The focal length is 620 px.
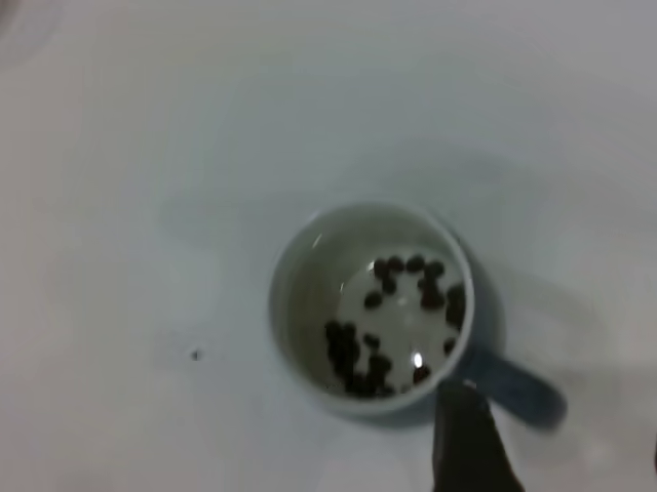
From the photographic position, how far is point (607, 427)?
28.0 cm

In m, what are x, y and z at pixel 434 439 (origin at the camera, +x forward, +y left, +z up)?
(0.295, -0.053, -0.089)

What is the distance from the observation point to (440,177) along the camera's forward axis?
33.0 centimetres

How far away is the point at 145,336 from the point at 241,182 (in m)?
0.10

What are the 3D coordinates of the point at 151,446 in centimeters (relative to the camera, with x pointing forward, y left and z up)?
(33.6, 9.2, -10.5)

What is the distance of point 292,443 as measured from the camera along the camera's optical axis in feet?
1.04

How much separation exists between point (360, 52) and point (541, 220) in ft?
0.46

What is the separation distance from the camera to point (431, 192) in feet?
1.08

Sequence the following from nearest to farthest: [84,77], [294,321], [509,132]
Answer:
[294,321]
[509,132]
[84,77]

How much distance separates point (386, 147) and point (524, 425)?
15.8 centimetres

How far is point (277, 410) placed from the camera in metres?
0.32

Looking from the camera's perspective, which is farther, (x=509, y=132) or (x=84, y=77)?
(x=84, y=77)

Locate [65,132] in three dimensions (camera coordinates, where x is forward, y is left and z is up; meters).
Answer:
(0.403, 0.165, 0.076)

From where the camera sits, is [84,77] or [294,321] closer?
[294,321]

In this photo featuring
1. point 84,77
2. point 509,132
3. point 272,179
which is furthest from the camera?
point 84,77

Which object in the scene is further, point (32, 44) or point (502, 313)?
point (32, 44)

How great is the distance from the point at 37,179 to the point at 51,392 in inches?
5.31

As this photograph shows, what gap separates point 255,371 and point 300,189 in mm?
103

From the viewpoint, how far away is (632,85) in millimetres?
315

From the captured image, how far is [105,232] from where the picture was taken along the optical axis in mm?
377

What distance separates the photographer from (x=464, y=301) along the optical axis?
0.29 m

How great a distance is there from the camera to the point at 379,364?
303mm

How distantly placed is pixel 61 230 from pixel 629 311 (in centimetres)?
31.9
